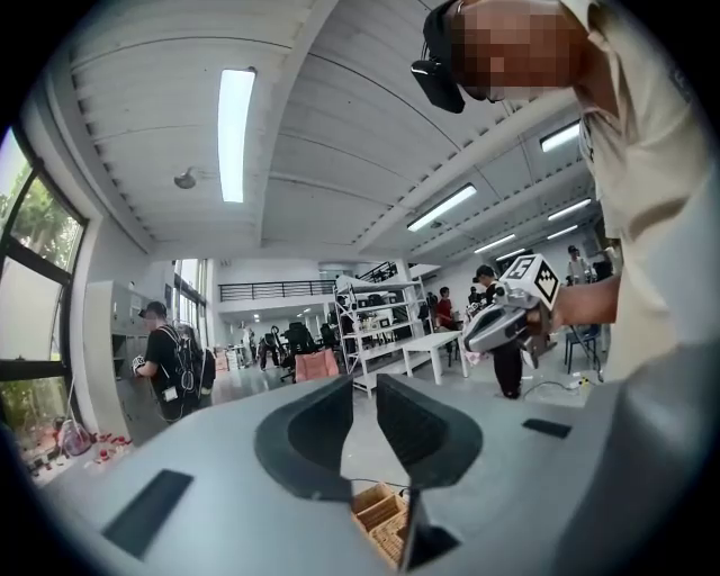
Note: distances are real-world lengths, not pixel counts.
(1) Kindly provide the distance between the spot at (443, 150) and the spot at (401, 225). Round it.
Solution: About 1.7 meters.
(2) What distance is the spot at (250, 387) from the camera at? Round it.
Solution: About 2.8 meters.
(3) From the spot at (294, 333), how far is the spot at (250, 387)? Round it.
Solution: About 1.5 meters.
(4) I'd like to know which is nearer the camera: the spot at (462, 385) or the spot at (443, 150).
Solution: The spot at (443, 150).
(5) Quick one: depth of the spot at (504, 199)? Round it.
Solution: About 2.7 meters.
